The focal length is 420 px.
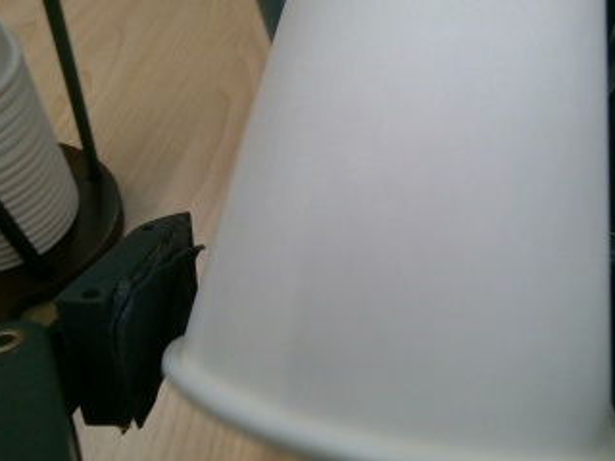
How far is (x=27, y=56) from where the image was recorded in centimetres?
31.3

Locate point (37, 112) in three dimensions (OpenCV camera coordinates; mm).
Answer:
(-112, -49, 176)

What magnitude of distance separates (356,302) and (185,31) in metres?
0.373

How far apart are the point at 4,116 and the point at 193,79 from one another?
0.189 metres

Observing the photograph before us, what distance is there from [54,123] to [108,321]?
10.37 inches

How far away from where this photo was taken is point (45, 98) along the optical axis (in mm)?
288

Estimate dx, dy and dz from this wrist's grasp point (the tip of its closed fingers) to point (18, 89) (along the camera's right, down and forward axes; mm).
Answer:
(-122, -61, 47)

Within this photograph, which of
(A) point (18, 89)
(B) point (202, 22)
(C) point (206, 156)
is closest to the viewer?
(A) point (18, 89)

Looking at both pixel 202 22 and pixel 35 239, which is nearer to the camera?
pixel 35 239

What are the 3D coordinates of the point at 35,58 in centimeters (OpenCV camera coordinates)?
(-20.1, -12.8, 31.3)

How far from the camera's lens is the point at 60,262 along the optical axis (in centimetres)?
20.5

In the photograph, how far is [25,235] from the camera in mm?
178

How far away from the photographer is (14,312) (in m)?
0.191

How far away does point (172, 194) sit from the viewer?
25.5cm

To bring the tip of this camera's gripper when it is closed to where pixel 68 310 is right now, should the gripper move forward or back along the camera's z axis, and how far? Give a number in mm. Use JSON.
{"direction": "back", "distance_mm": 50}

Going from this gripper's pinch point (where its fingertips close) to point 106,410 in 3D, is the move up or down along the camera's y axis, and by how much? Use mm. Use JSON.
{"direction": "down", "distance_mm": 23}

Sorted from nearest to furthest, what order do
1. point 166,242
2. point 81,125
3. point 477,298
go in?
point 477,298 → point 166,242 → point 81,125

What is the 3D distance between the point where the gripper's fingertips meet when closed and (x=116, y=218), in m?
0.164

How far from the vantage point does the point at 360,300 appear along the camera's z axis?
0.209ft

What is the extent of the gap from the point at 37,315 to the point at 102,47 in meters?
0.235

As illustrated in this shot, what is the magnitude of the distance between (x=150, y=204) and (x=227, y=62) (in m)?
0.163

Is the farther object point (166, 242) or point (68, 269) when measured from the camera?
point (68, 269)

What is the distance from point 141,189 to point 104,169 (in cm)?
2.2

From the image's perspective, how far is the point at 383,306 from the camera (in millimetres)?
63

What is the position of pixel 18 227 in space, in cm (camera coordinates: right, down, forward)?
(-11.8, -0.1, 17.2)

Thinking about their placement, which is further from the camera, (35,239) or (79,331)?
(35,239)

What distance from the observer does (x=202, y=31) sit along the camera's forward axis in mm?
371
